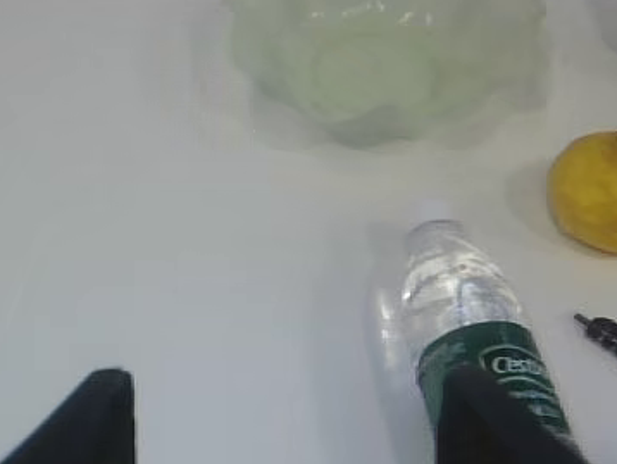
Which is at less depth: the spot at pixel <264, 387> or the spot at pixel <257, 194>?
the spot at pixel <264, 387>
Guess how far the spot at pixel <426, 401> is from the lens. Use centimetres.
41.3 cm
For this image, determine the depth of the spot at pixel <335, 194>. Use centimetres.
53.3 cm
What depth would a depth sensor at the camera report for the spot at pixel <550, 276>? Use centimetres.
49.9 cm
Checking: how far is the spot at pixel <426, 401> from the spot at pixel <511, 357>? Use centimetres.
4.6 cm
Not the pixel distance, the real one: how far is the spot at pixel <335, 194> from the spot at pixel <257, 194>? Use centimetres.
4.9 cm
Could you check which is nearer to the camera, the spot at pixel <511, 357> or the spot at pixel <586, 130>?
the spot at pixel <511, 357>
